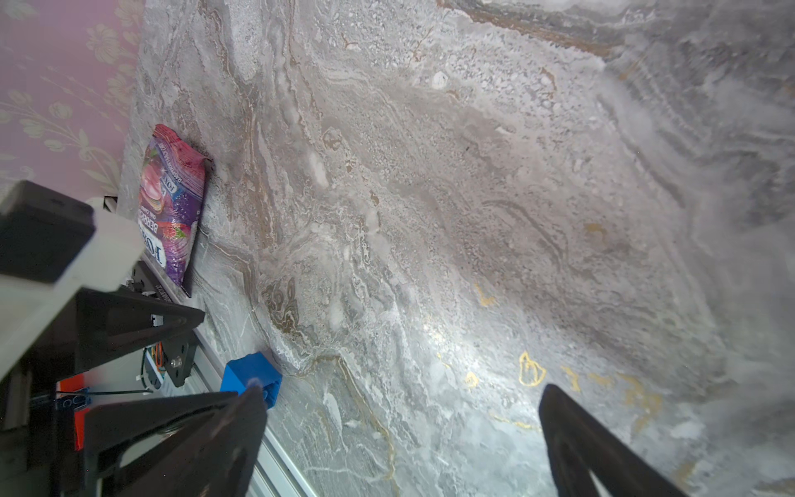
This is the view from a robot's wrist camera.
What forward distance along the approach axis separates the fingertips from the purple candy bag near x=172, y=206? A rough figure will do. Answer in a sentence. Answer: The gripper's remaining advance to be level with the purple candy bag near x=172, y=206 is 23 centimetres.
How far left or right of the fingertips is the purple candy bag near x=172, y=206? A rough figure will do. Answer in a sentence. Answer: The side-to-side move that centers the gripper on the purple candy bag near x=172, y=206 is 25 centimetres to the left.
